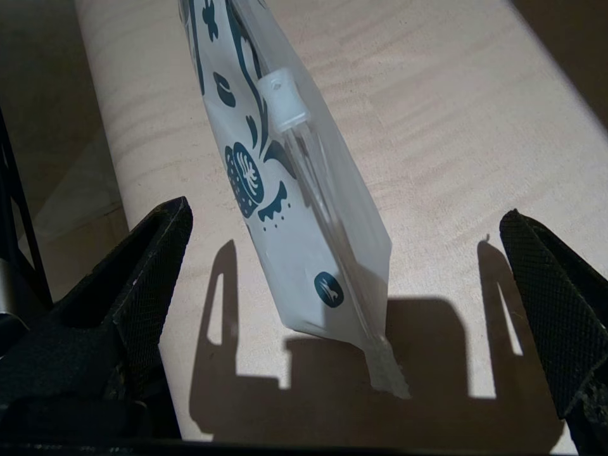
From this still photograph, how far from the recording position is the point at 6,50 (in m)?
1.451

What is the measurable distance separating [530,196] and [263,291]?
11.2 cm

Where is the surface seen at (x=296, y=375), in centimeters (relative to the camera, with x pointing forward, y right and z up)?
(15.2, -0.3, -5.5)

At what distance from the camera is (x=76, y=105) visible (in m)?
1.323

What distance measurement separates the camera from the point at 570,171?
0.513 feet

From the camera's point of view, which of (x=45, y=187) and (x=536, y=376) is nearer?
(x=536, y=376)

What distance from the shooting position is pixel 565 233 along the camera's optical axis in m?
0.151

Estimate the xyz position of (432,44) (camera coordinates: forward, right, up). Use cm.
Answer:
(18.3, 5.8, 8.3)

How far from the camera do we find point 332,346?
0.504 feet

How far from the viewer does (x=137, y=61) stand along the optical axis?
0.212m

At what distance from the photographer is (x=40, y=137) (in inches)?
51.58

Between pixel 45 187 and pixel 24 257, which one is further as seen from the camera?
pixel 45 187

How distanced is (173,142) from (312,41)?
0.271 feet

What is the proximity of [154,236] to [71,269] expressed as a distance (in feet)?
3.984

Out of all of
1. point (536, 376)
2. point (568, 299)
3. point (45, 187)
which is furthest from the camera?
point (45, 187)

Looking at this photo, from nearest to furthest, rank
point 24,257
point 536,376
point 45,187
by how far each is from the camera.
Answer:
point 536,376 < point 24,257 < point 45,187

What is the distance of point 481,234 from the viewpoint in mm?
157

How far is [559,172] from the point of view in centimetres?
15.7

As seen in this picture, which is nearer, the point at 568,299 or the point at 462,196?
the point at 568,299

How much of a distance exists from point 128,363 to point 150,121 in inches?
5.79

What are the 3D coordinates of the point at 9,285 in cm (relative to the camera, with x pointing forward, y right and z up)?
(35.2, -25.3, -4.9)

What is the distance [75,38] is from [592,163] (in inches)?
65.04

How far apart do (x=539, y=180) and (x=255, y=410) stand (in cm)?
14.1
